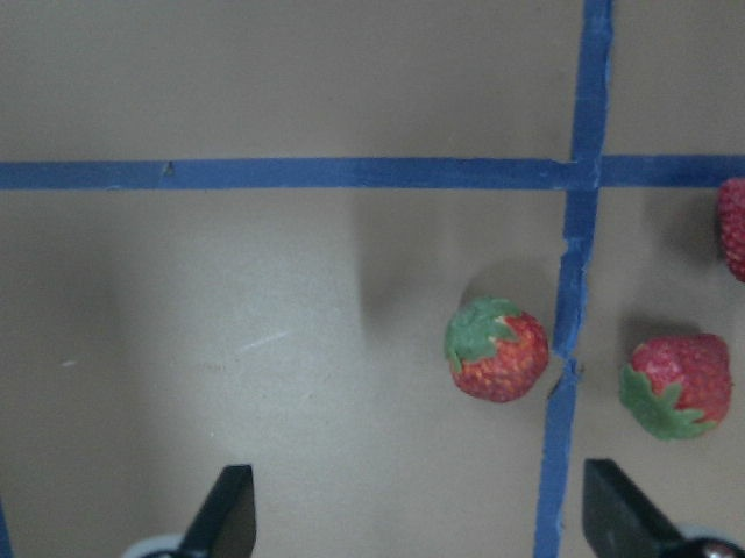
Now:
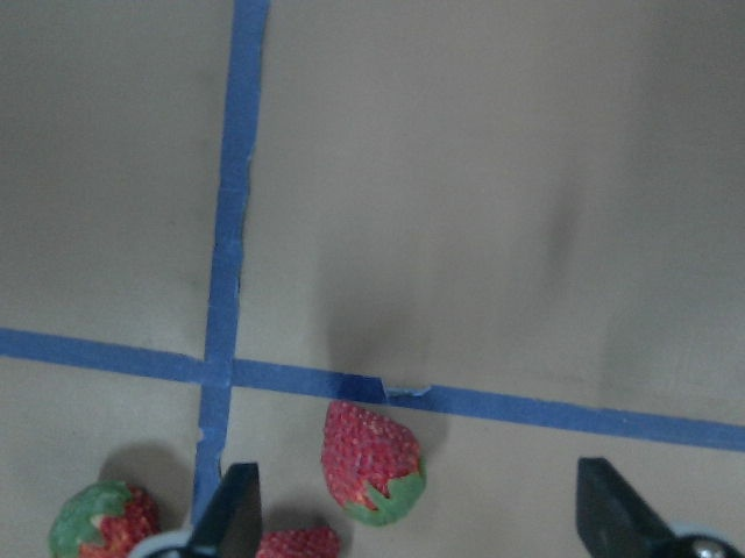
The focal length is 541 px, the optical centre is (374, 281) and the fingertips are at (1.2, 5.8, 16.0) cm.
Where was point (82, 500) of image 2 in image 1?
[474, 309]
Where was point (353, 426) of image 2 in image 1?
out of view
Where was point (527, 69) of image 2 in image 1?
out of view
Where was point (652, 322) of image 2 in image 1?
out of view
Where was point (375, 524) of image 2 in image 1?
out of view
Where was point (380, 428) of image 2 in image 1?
out of view
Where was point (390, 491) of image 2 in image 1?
out of view
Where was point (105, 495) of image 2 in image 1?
[497, 301]
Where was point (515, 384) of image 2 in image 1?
out of view
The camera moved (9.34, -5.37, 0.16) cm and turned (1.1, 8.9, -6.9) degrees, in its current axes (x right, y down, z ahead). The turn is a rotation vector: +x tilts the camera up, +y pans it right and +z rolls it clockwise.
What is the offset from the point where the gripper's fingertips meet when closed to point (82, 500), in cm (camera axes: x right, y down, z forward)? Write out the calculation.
Same point in image 1: (474, 309)
Lens distortion: small
With the camera's turn undone = (474, 309) rotated by (-1.1, -8.9, 6.9) degrees = (384, 326)
Parallax in x = 384 - 82 = 302 px
Pixels from centre = 384 - 374 = 10 px
Depth = (focal length * move right - pixels from centre * move ahead) / parallax = (541 * 9.34 - 10 * 0.16) / 302 = (5052.94 - 1.6) / 302 = 5051.34 / 302 = 16.7 cm
Right of the camera = (x - centre x) * depth / focal length = (82 - 374) * 16.7 / 541 = -9.0 cm
Down from the camera = (y - centre y) * depth / focal length = (500 - 281) * 16.7 / 541 = 6.8 cm
From the fingertips = (right, down, depth) - fingertips = (-9.0, 6.8, 16.7) - (1.2, 5.8, 16.0) = (-10.2, 1.0, 0.7) cm
Between the fingers? no
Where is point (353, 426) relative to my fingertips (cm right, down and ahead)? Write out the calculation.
Same point in image 1: out of view, so can't triangulate
Depth ~ 16.4 cm
Right of the camera = (x - centre x) * depth / focal length = (353 - 374) * 16.4 / 541 = -0.6 cm
Down from the camera = (y - centre y) * depth / focal length = (426 - 281) * 16.4 / 541 = 4.4 cm
From the fingertips = (right, down, depth) - fingertips = (-0.6, 4.4, 16.4) - (1.2, 5.8, 16.0) = (-1.8, -1.4, 0.4) cm
Between the fingers? maybe
